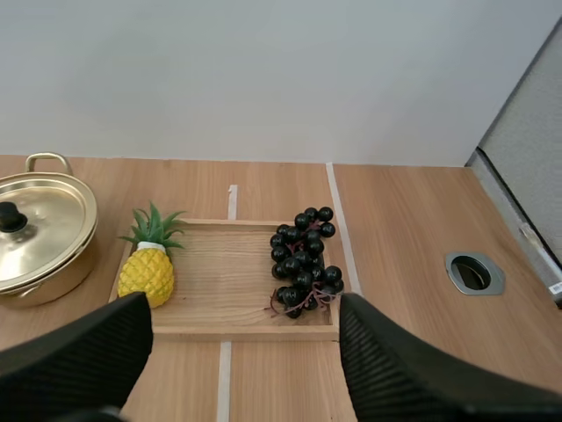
* **estimated depth of the point at 169,81 (mm):** 472
* **measured depth of the point at 392,44 (mm):** 452
* **the point at 27,384 depth estimate (mm):** 64
* **the point at 117,225 camera distance (mm):** 480
* **the point at 25,81 to the point at 219,335 dist (mm):** 427
* **distance camera to the point at 219,335 (mm):** 373
* **3D dist the point at 392,44 to the point at 169,81 (mm):** 306
